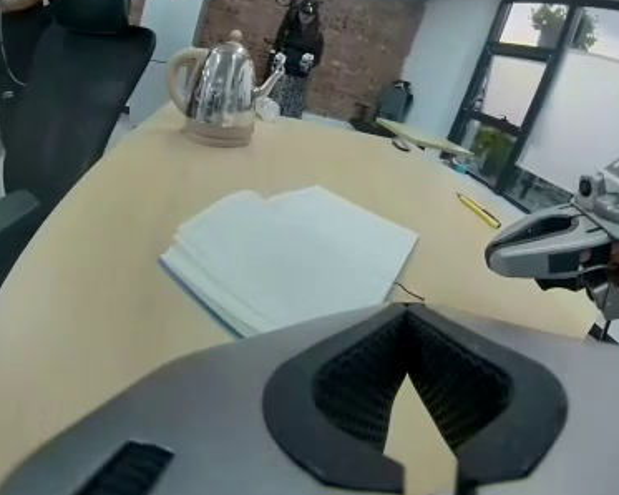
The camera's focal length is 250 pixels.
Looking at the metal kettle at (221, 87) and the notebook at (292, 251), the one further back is the metal kettle.
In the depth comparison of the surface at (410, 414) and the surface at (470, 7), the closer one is the surface at (410, 414).
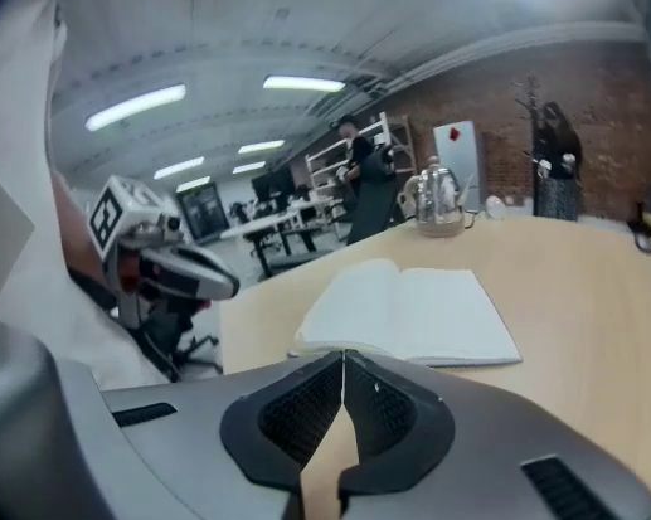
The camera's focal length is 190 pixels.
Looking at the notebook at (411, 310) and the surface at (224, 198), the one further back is the surface at (224, 198).
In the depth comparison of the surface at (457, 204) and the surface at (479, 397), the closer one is the surface at (479, 397).
